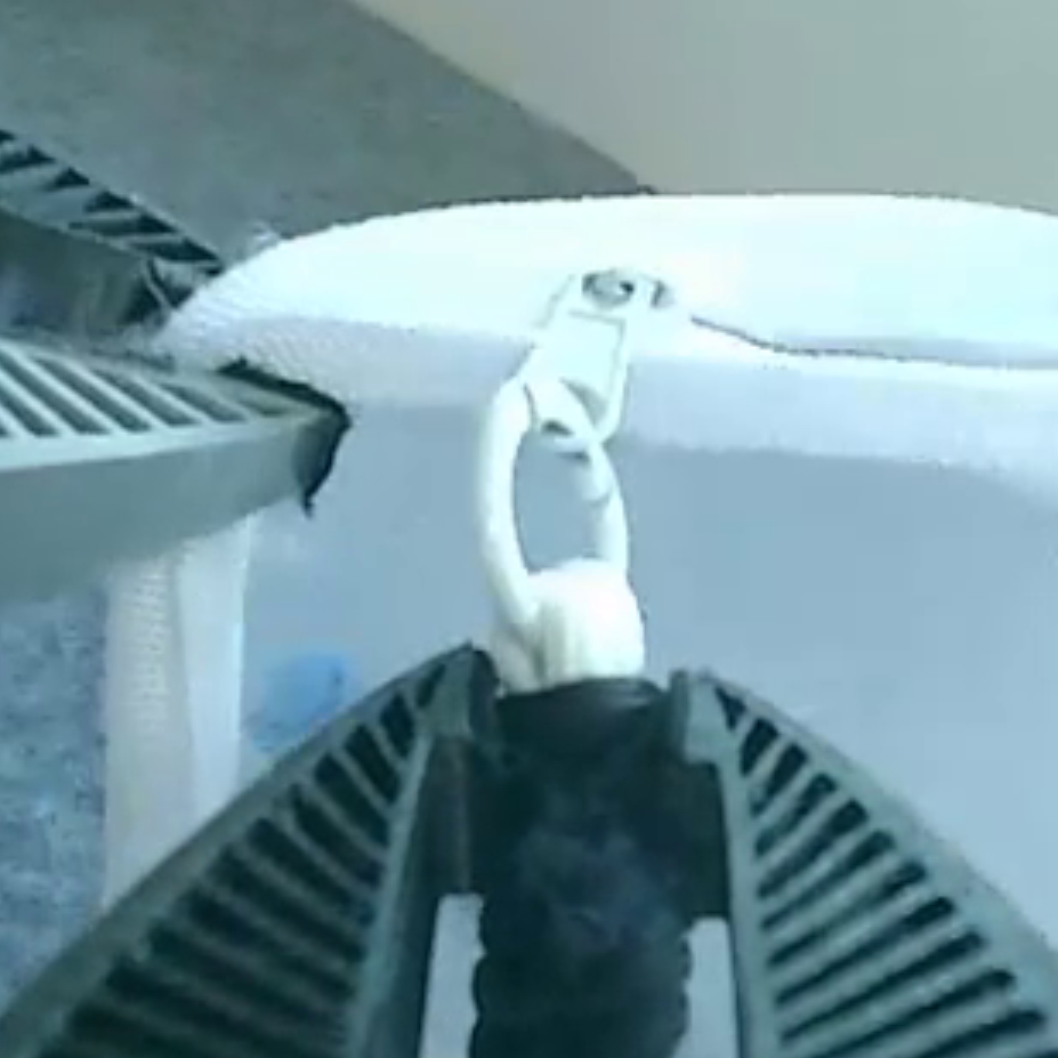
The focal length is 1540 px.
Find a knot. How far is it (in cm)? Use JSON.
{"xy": [580, 984], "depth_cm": 11.3}
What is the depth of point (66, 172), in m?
0.152
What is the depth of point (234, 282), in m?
0.150
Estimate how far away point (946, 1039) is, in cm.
8.5
